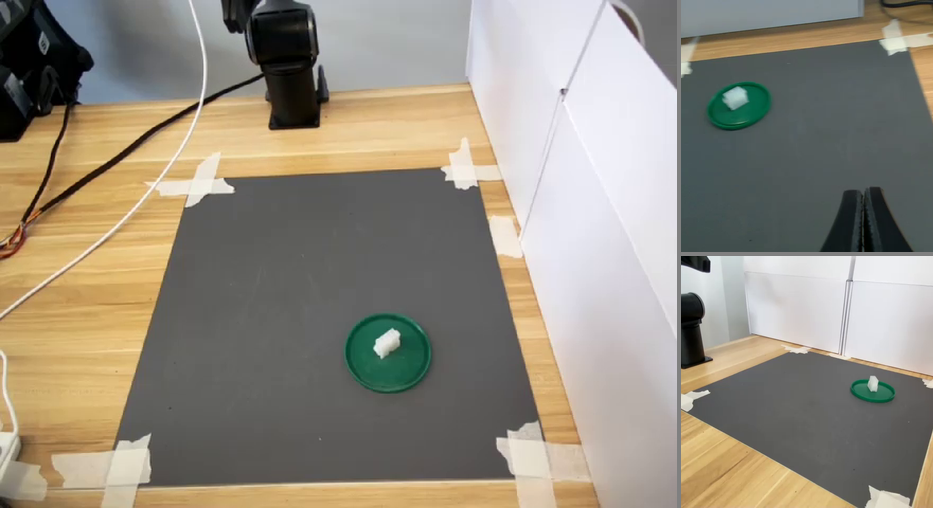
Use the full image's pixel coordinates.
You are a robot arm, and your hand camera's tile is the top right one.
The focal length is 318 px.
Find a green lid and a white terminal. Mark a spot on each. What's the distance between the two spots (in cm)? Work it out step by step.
Green lid: at (753, 112), depth ≈ 44.7 cm
White terminal: at (734, 98), depth ≈ 44.5 cm
Difference across the image ≈ 3.2 cm
Depth difference = 44.7 − 44.5 = 0.2 cm
Distance = √(difference across the image² + depth difference²) = √(3.2² + 0.2²) = 3.2 cm
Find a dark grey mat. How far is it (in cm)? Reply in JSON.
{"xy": [837, 131], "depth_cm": 42.1}
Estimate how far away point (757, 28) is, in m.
0.571
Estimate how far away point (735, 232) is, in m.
0.341
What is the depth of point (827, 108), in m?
0.448
